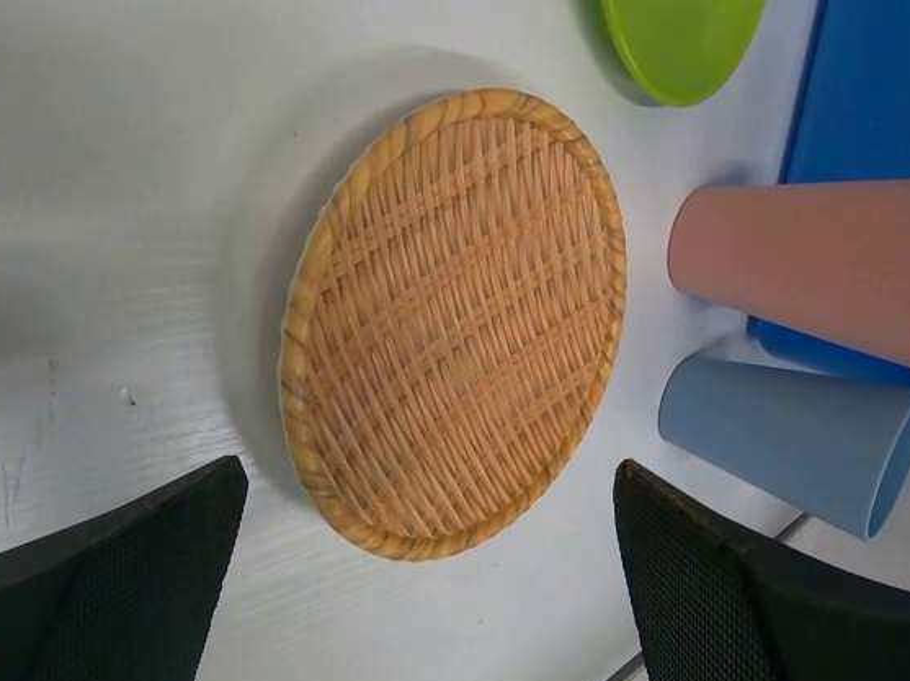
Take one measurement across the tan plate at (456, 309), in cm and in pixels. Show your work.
Real size ≈ 16.8 cm
Edge pixels: (382, 554), (523, 95)
Apparent size = √((523 − 382)² + (554 − 95)²) = 480 px
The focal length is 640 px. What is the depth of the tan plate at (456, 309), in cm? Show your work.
Distance = focal length × real size ÷ apparent size = 640 × 16.8 ÷ 480 = 22.4 cm
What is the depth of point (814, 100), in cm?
40.4
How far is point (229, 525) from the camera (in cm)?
13.9
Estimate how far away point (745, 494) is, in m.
0.58
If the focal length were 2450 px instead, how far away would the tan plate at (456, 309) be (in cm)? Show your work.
Distance = focal length × real size ÷ apparent size = 2450 × 16.8 ÷ 480 = 85.8 cm
